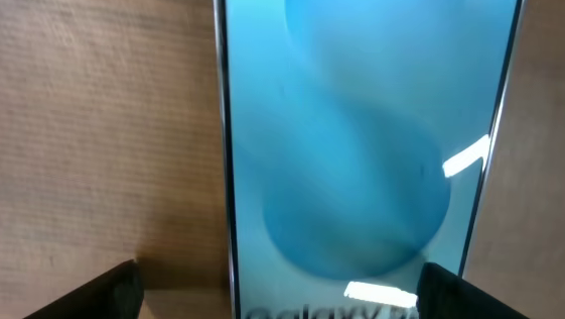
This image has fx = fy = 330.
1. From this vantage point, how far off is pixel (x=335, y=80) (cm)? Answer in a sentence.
Pixel (x=335, y=80) lies at roughly 7.5 centimetres from the camera.
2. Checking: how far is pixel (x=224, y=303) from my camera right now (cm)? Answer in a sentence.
Looking through the camera, pixel (x=224, y=303) is about 10.3 centimetres away.
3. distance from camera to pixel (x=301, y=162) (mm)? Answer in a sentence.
The estimated depth of pixel (x=301, y=162) from the camera is 80 millimetres.
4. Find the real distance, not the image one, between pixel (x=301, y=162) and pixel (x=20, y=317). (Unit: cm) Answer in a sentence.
Pixel (x=20, y=317) lies at a distance from pixel (x=301, y=162) of about 10.1 centimetres.
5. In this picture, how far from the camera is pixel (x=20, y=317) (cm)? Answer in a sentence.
The camera is separated from pixel (x=20, y=317) by 10.1 centimetres.
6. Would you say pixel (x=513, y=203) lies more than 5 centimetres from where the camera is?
yes
